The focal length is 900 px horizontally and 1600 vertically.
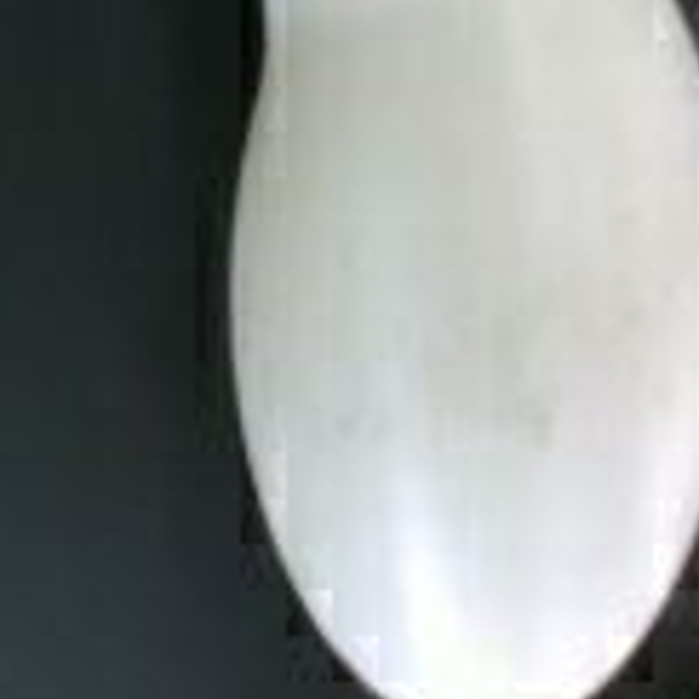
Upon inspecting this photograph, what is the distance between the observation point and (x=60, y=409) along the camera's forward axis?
0.144m

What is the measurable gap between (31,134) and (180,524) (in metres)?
0.041

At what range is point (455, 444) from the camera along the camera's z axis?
0.088 metres

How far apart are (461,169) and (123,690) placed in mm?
89

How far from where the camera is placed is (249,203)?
0.104 metres

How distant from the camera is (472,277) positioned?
0.087m

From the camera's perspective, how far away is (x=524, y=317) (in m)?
0.086

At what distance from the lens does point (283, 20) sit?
10.3cm

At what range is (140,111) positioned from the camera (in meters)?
0.139

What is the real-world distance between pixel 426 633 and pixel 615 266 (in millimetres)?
29

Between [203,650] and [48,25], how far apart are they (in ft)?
0.199

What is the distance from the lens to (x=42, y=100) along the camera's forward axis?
13.8 centimetres

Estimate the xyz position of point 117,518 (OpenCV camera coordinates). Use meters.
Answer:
(-0.038, 0.016, 0.147)

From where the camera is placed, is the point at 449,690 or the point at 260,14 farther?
the point at 260,14

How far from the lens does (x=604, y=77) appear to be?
0.296 ft

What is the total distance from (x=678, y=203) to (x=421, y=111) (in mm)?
26

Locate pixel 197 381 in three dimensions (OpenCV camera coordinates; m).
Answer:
(-0.024, 0.003, 0.145)

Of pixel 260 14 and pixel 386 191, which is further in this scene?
pixel 260 14

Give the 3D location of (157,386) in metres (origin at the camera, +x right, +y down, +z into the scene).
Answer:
(-0.031, 0.003, 0.144)

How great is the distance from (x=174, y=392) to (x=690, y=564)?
0.287 ft

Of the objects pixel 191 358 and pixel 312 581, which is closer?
pixel 312 581
